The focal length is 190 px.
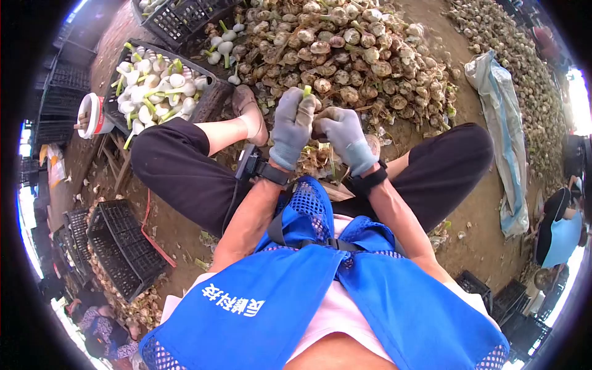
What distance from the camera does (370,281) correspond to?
15.5 centimetres

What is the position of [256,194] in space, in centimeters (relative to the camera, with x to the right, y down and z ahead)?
(-8.7, 2.0, 31.1)

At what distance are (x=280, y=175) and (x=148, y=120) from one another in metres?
0.486

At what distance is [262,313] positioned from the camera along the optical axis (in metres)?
0.129

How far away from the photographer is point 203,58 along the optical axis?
552mm

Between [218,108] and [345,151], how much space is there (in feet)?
1.853

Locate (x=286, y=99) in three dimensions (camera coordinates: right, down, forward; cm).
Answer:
(-3.6, -13.4, 28.8)

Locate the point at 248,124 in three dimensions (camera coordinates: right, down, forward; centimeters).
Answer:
(-18.3, -17.4, 53.5)

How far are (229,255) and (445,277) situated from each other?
328mm

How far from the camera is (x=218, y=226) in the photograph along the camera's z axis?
0.333m

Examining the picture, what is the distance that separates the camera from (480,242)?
643mm

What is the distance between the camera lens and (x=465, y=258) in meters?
0.656

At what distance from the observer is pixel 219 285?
0.179 m

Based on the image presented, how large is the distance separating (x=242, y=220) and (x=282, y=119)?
175mm

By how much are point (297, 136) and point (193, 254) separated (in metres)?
0.739

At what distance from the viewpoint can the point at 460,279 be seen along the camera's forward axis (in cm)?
62.0

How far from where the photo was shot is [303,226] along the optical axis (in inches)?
11.76
